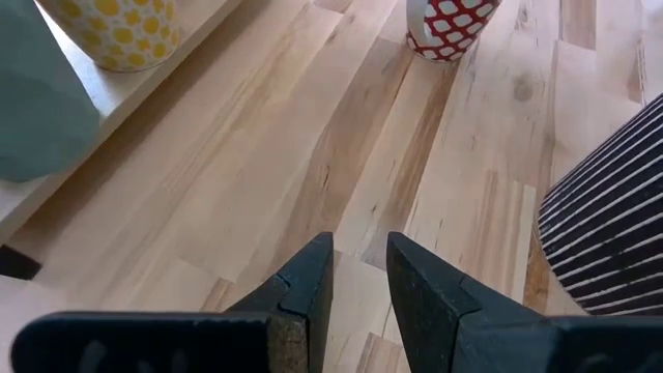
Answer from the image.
alignment move for the yellow-dotted mug near (122,30)? Reply in plain English.
Answer: 14.0 centimetres left and 7.8 centimetres up in the gripper's frame.
remaining gripper advance to the yellow-dotted mug near (122,30)? Reply in plain English.
Answer: The yellow-dotted mug near (122,30) is 12.8 centimetres ahead.
